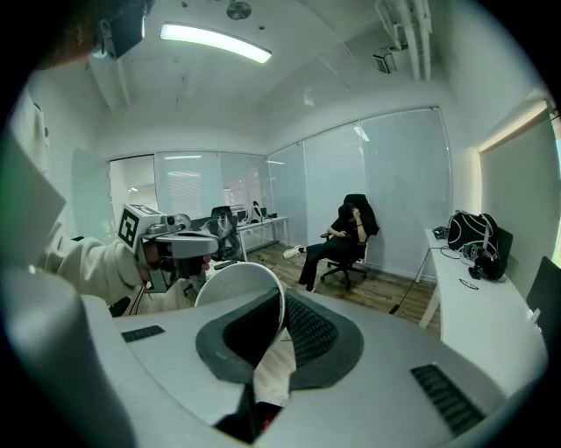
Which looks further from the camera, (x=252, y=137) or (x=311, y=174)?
(x=252, y=137)

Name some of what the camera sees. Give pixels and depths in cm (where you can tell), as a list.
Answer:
- black bag (474, 236)
- seated person (346, 240): 152.9 cm
- cup (238, 293)

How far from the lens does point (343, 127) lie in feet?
5.791

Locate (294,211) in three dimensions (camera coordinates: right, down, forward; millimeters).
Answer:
(285, -321, 2937)

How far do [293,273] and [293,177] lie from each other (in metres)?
1.928

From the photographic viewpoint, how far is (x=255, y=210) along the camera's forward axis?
2.573 metres

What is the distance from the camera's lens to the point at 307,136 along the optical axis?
2254 mm

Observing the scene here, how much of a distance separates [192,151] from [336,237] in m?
2.895

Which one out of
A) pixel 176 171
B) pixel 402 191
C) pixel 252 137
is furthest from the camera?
pixel 252 137

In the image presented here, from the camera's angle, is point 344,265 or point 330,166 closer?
point 344,265

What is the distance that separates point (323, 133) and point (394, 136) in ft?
3.780

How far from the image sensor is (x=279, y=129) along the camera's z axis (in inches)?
104.50

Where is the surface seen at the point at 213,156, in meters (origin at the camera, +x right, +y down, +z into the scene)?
(-1.386, -1.408, 2.337)

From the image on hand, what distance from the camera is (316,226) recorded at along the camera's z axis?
260.5 centimetres

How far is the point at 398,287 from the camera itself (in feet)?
4.326

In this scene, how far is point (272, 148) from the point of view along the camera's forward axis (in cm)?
294.3

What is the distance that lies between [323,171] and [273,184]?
52.65 inches

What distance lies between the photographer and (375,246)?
181.6cm
